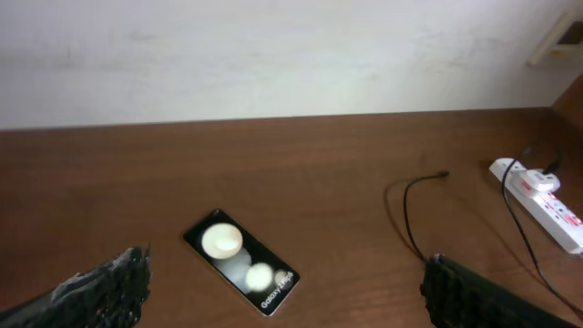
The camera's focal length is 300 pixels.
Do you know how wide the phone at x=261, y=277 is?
68mm.
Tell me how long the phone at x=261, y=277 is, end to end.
164mm.
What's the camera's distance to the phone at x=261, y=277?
393mm.
